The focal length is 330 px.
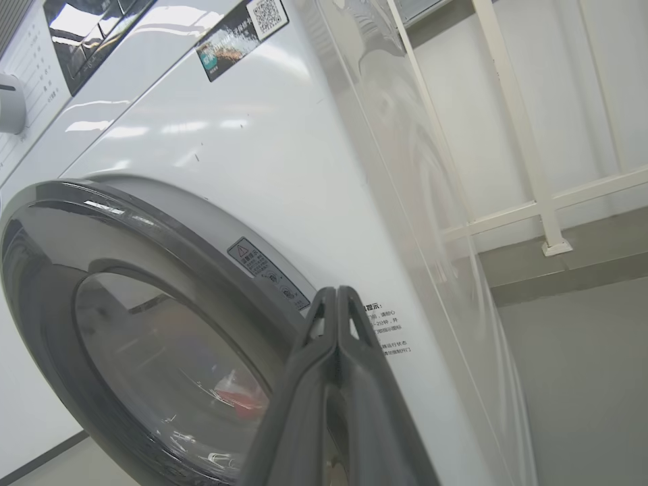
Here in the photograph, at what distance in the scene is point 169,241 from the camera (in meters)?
0.204

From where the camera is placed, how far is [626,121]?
0.867 meters

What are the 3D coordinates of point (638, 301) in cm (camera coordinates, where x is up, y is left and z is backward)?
(-13.7, -74.7, -74.8)

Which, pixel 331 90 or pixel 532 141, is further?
pixel 532 141

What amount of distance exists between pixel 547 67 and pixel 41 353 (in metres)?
1.223

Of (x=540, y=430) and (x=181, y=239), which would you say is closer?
(x=181, y=239)

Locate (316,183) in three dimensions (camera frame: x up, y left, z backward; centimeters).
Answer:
(3.7, 0.5, -21.2)

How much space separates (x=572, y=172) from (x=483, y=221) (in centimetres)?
26.9

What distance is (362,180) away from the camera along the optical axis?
20.2 cm

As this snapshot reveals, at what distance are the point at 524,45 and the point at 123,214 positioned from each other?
1.066m

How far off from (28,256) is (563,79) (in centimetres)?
117.2

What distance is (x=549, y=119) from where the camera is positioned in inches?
36.72

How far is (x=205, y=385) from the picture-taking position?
480mm

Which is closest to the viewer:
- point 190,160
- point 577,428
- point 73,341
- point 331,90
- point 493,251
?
point 331,90

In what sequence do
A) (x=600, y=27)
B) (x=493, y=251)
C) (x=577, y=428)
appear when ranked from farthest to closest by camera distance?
(x=493, y=251), (x=600, y=27), (x=577, y=428)

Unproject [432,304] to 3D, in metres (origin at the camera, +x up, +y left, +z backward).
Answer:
(-0.046, -0.080, -0.241)

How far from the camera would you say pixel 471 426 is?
0.235 metres

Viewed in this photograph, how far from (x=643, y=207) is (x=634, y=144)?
0.247 meters

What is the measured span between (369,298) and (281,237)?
7.4 centimetres

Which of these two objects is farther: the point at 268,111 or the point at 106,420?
the point at 106,420

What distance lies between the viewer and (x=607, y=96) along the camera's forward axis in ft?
2.772

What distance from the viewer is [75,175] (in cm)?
30.1

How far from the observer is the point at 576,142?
926 mm
